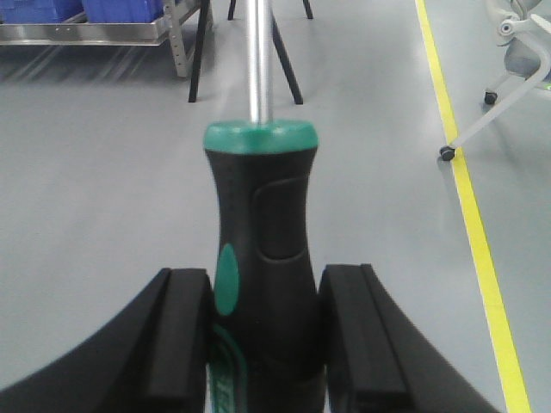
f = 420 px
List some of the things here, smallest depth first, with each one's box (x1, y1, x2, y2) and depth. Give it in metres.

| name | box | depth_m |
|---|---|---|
| white rolling chair | [440, 0, 551, 161] | 1.357 |
| metal shelf rack | [0, 0, 201, 77] | 2.023 |

